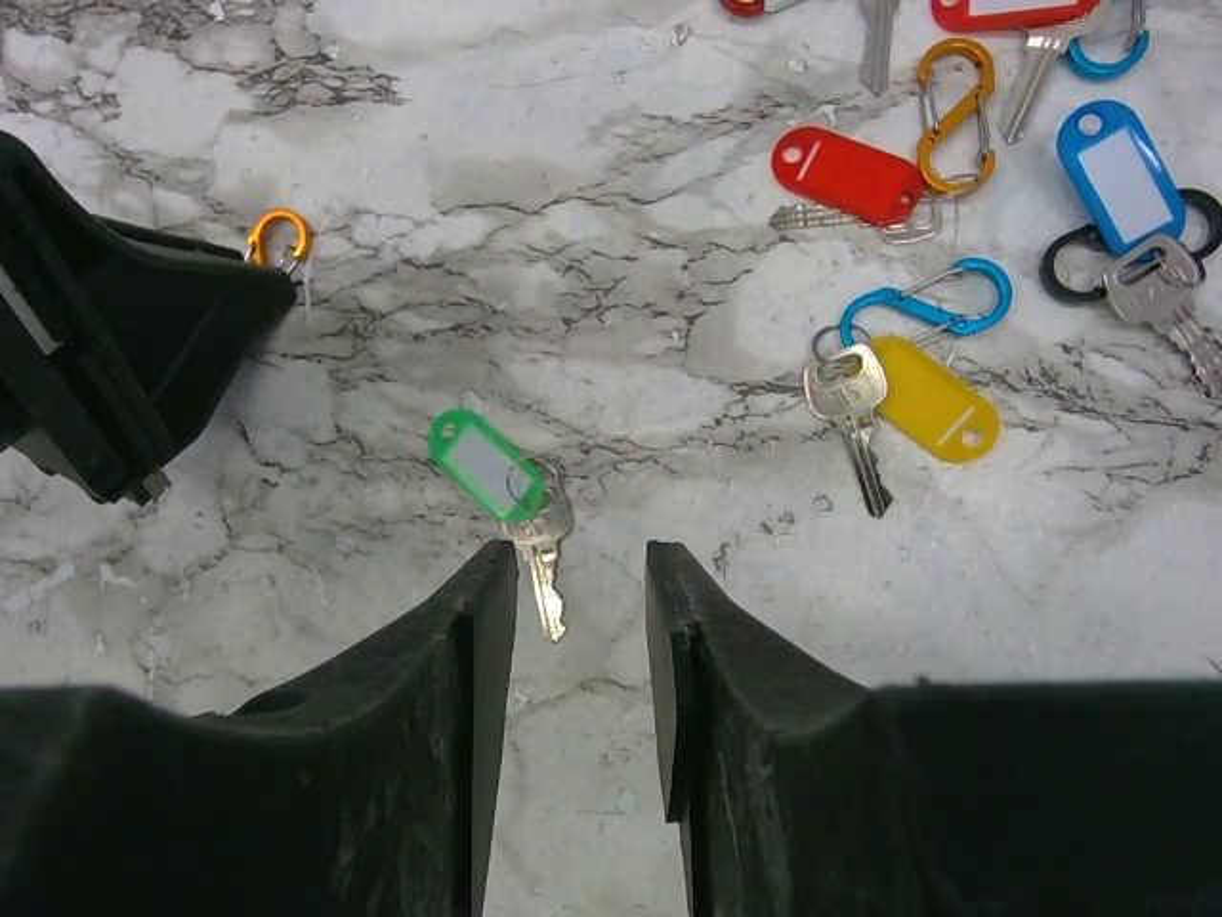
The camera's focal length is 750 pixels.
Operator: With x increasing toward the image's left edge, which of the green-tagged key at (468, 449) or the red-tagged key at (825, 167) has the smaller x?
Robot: the red-tagged key
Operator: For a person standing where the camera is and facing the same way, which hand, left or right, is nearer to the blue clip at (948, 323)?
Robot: right
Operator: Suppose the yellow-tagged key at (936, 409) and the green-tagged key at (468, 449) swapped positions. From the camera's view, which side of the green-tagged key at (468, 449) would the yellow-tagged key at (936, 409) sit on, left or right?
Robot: left
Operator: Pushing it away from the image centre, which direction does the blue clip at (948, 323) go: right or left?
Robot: right
